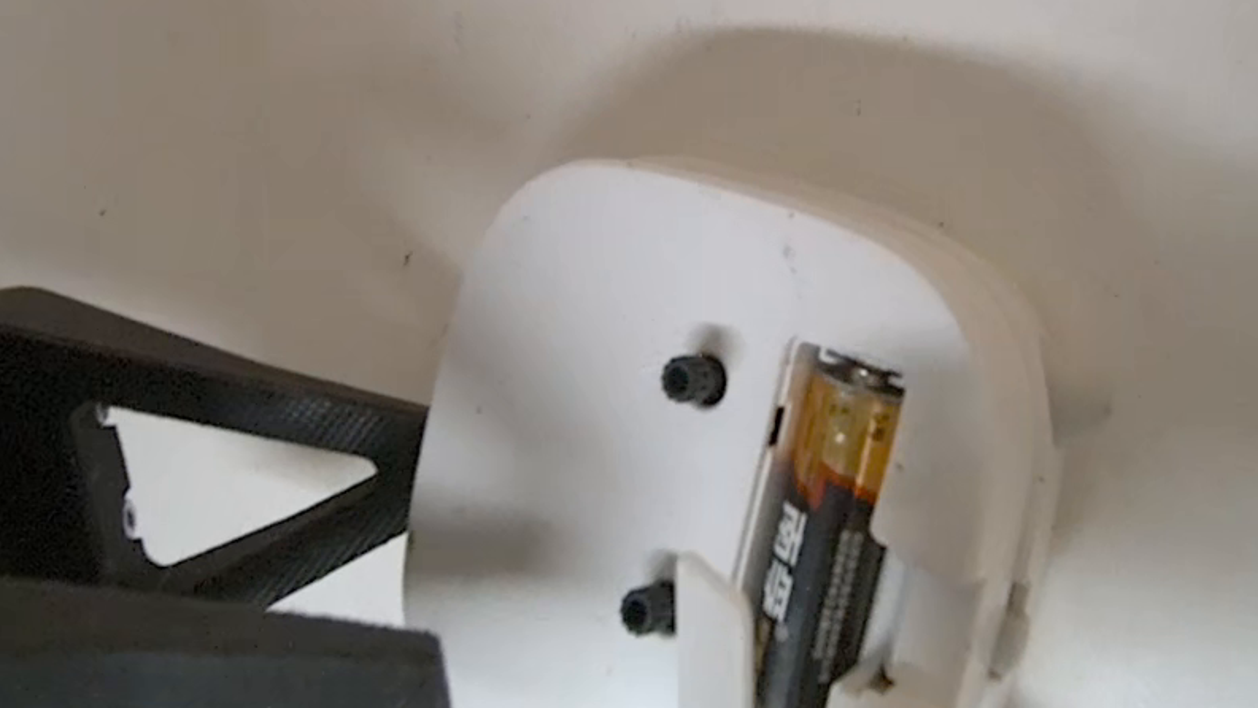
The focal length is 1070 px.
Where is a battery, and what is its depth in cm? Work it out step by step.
Position in the image: (839, 416)
Edges: (759, 572), (876, 587)
Span in the image = √((876 − 759)² + (587 − 572)²) = 118 px
True span ≈ 1.5 cm
Depth = focal length × true span / span in the image = 1070 × 1.5 / 118 = 13.6 cm
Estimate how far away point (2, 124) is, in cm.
28.0
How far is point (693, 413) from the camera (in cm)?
14.5
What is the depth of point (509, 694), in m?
0.160
